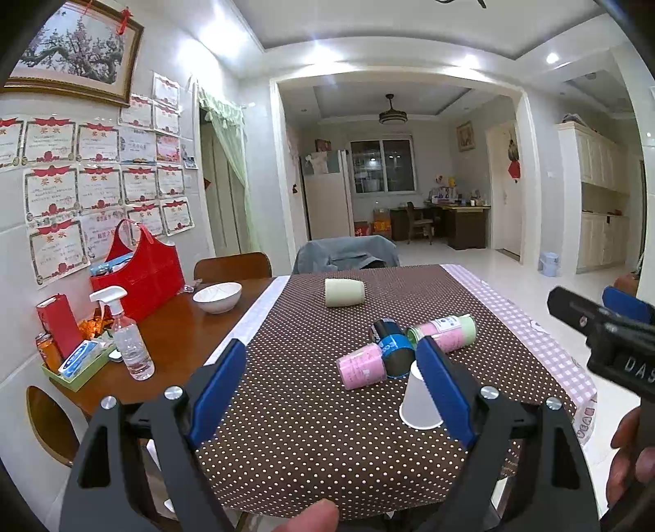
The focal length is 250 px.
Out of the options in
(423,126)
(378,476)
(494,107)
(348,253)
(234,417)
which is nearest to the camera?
(378,476)

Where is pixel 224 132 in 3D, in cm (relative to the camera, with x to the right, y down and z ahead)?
(-89.8, -121.3, 178.4)

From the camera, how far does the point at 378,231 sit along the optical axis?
16.526 ft

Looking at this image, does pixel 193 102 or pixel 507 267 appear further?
pixel 507 267

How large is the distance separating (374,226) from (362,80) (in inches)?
123.58

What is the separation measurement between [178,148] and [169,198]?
1.178ft

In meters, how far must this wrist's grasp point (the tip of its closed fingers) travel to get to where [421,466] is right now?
0.240

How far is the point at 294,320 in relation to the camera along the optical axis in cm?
64.1

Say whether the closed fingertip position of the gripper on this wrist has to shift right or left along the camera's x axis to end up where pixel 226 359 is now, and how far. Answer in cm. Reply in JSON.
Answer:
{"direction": "left", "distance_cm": 4.4}

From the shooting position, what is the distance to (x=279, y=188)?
8.049 feet

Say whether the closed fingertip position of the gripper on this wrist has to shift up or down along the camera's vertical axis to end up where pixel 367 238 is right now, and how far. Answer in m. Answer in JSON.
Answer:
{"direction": "up", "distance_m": 0.211}

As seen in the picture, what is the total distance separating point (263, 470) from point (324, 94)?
4.202m

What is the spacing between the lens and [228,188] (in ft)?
7.649

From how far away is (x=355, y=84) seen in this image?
284.6 cm

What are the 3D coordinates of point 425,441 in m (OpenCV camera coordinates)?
(0.126, 0.219, 0.259)

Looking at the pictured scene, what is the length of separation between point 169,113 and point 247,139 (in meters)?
1.303

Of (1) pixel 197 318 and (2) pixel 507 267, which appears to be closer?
(1) pixel 197 318

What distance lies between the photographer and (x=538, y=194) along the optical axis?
2225 millimetres

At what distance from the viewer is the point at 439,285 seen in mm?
746

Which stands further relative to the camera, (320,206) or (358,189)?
(358,189)

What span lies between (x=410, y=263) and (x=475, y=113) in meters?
3.065

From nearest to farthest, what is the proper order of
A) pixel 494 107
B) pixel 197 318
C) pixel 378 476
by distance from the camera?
pixel 378 476
pixel 197 318
pixel 494 107

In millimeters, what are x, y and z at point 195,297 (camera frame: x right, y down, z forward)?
(-439, 77, 742)

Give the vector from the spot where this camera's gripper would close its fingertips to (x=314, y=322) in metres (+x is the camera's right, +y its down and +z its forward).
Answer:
(-0.037, 0.086, 0.495)

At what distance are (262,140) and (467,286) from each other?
2431mm

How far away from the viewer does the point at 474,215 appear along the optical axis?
143.68 inches

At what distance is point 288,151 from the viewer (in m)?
2.745
